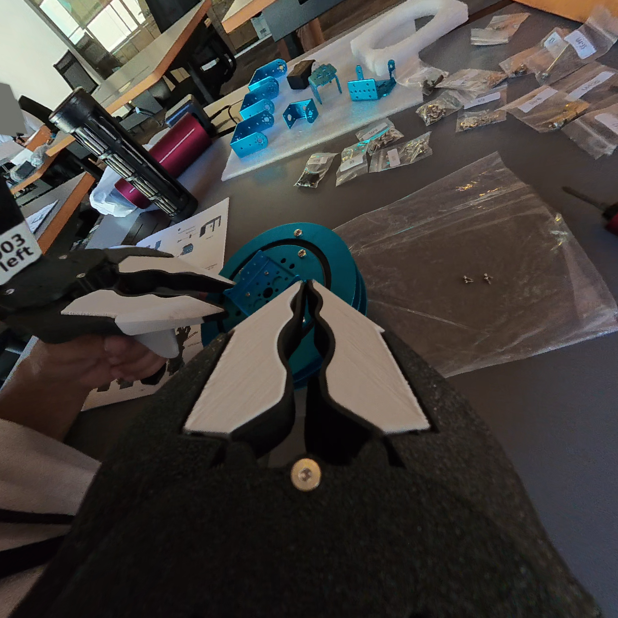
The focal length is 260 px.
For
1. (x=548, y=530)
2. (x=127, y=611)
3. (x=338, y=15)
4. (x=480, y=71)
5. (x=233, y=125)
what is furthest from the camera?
(x=338, y=15)

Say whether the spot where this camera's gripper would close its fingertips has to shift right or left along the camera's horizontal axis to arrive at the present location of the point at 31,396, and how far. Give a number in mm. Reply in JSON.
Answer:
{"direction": "left", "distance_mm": 253}

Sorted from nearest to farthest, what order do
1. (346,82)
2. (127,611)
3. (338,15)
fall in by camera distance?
1. (127,611)
2. (346,82)
3. (338,15)

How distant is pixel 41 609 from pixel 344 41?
663mm

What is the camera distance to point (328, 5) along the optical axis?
913mm

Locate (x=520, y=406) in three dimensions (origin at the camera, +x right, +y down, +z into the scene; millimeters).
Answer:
(125, 58, 153)

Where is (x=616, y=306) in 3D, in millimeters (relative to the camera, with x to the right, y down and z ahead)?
(181, -1, 152)

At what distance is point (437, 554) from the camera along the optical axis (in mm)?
42

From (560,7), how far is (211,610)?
49.3 centimetres

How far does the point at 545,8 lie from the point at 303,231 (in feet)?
1.242

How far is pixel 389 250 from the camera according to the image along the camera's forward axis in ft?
0.781

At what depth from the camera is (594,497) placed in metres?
0.127

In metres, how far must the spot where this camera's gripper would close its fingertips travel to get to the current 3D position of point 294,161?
0.294

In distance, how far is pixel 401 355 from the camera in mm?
85

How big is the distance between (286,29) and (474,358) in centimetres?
137.5

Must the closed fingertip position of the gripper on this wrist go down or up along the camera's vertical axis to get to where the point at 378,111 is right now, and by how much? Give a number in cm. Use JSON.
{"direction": "up", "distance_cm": 23.4}

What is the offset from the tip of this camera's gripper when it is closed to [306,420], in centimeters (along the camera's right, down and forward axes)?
(-0.1, 10.3, 5.2)

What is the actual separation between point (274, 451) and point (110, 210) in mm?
602

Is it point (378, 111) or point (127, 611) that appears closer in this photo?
point (127, 611)

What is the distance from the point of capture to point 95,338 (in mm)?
200

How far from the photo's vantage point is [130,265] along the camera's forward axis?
0.650ft

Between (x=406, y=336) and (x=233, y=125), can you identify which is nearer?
(x=406, y=336)

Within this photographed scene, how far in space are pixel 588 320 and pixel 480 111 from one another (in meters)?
0.229

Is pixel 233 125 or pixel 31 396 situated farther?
pixel 233 125

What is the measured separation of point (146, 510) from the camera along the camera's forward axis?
0.153ft

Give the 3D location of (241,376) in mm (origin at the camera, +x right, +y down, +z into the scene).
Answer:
(-20, 20, 78)

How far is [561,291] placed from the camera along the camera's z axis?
0.167 metres
